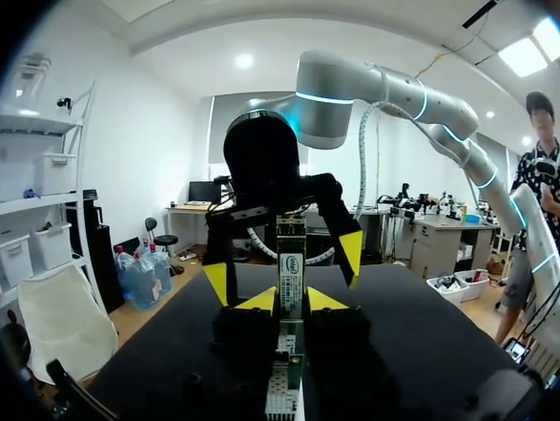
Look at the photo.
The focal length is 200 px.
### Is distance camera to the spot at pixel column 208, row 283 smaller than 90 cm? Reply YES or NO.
YES

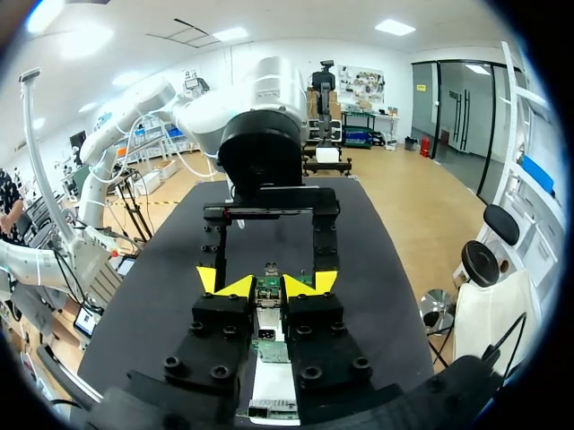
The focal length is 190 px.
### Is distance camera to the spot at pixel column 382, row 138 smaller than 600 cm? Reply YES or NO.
YES

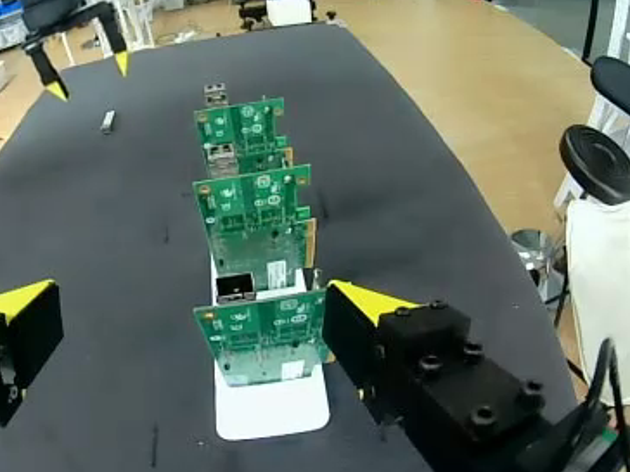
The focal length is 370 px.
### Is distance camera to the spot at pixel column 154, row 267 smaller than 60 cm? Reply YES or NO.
YES

